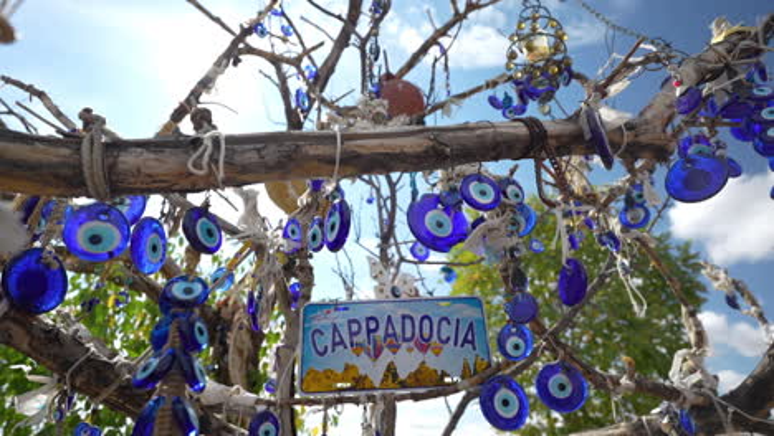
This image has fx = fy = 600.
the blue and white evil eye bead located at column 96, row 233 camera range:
31.4 inches
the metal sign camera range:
38.8 inches
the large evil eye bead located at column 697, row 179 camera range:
36.0 inches
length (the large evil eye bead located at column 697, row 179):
3.7 inches
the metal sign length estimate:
11.9 inches
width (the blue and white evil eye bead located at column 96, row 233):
3.4 inches
